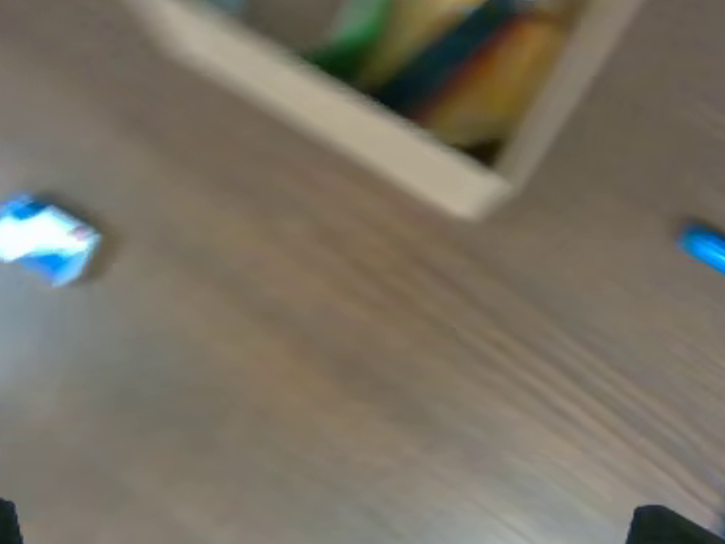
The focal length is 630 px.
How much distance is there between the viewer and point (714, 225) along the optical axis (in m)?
0.354

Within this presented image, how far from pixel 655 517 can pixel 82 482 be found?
0.341 metres

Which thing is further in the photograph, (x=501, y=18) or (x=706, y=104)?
(x=706, y=104)

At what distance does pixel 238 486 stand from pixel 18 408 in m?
0.137

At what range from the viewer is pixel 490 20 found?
31.0 centimetres

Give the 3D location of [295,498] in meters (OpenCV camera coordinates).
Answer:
(-0.038, 0.127, 0.347)

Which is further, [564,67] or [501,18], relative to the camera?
[564,67]

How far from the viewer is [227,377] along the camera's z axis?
352mm

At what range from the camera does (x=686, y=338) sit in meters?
0.351

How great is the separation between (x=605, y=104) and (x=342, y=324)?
0.189 m

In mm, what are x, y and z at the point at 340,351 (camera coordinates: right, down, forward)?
(-13, 45, 352)

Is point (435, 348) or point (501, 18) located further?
point (435, 348)

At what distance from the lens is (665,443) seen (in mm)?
347

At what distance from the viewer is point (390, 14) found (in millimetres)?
353

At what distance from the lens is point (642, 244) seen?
35.4cm

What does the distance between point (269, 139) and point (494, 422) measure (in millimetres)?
201

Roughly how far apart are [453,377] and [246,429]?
0.119m

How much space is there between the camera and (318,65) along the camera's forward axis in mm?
312

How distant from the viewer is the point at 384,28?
1.125 ft

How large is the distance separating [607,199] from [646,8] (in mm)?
108

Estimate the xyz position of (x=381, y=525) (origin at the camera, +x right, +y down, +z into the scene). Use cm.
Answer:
(1.0, 14.1, 34.6)
